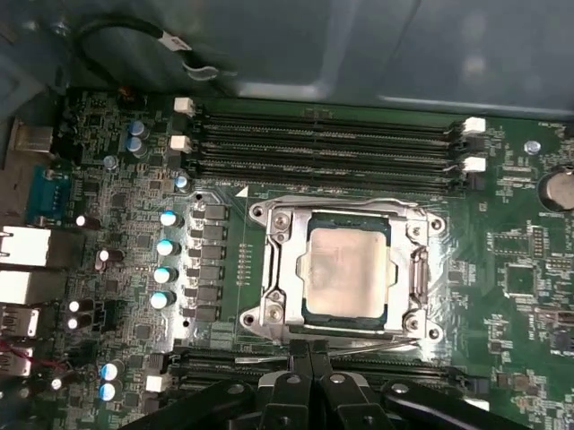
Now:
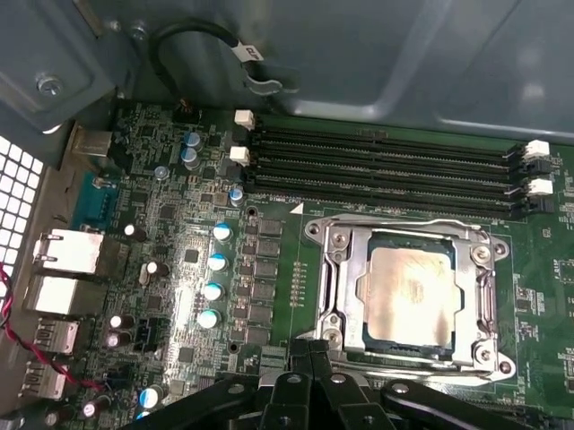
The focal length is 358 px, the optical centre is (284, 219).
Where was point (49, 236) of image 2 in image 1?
[1, 233]
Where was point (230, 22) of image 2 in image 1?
[151, 13]
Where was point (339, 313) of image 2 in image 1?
[281, 290]
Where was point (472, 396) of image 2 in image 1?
[403, 360]
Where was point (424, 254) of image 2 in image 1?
[362, 233]
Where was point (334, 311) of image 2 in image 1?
[276, 288]
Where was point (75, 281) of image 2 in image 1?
[29, 274]
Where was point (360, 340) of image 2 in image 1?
[300, 315]
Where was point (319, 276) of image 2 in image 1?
[263, 256]
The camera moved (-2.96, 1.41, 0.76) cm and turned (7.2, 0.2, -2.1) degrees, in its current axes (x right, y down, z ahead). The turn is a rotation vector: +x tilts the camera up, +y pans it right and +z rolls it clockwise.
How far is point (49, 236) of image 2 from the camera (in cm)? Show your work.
Match in image 1: (1, 233)
Lens distortion: small
With the camera's turn undone = (1, 233) rotated by (-7.2, -0.2, 2.1) degrees = (-5, 268)
Parallax in x = -5 - 49 = -54 px
Pixels from centre = -5 - 284 = -289 px
Depth = (focal length · move right - pixels from centre · move ahead) / parallax = (358 · (-2.96) - (-289) · 0.76) / (-54) = (-1059.68 - (-219.64)) / (-54) = -840.04 / (-54) = 15.6 cm
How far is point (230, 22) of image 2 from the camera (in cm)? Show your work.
Match in image 1: (151, 13)
Lens distortion: small
With the camera's turn undone = (151, 13) rotated by (-7.2, -0.2, 2.1) degrees = (164, 65)
Parallax in x = 164 - 230 = -66 px
Pixels from centre = 164 - 284 = -120 px
Depth = (focal length · move right - pixels from centre · move ahead) / parallax = (358 · (-2.96) - (-120) · 0.76) / (-66) = (-1059.68 - (-91.2)) / (-66) = -968.48 / (-66) = 14.7 cm
